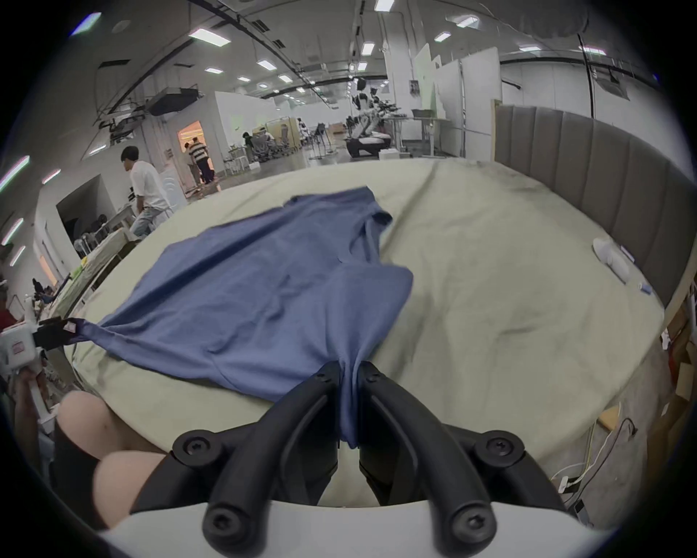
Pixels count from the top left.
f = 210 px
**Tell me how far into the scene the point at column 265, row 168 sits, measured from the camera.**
460.1 cm

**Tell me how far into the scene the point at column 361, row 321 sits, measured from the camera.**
15.5 cm

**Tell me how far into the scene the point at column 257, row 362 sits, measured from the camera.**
14.1 cm

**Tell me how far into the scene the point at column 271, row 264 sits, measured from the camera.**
31.1 cm

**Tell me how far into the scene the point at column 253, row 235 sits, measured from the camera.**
39.1 cm

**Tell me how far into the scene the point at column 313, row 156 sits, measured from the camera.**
449.6 cm

